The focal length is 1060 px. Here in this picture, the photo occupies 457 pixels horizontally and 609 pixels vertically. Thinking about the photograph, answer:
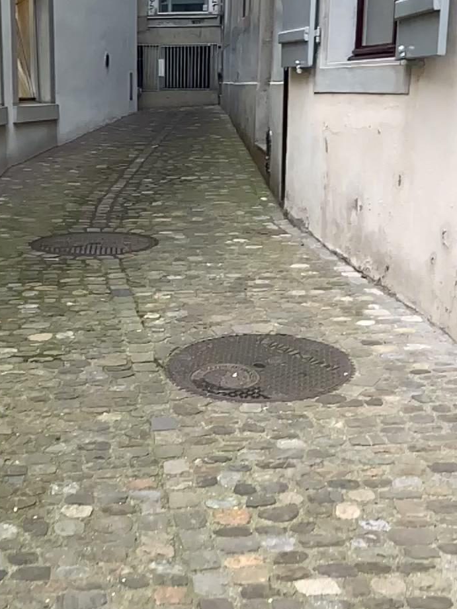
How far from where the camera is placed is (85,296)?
490cm

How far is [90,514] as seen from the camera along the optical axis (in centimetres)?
296

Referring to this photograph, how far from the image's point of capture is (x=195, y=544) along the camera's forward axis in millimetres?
2801

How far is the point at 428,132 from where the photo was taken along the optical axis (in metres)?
4.57

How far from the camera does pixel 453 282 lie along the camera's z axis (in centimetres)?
430

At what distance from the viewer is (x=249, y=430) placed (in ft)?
11.5

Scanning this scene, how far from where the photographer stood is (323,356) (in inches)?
162

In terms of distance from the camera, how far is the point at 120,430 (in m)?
3.50

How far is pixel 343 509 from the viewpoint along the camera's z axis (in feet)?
9.75
